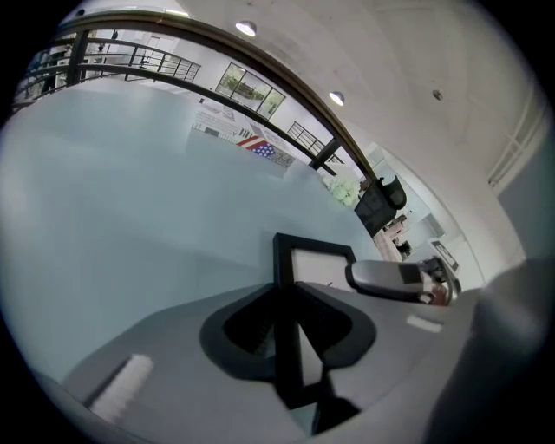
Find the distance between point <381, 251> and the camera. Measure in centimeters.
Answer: Estimated at 123.1 cm.
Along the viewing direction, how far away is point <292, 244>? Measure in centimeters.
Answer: Roughly 13.4 cm.
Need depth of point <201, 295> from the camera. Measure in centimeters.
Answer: Close to 7.5 cm.
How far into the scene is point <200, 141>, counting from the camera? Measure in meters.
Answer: It's roughly 0.176 m from the lens.
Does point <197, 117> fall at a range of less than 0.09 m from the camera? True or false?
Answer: False.
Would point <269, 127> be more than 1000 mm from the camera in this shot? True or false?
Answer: False.
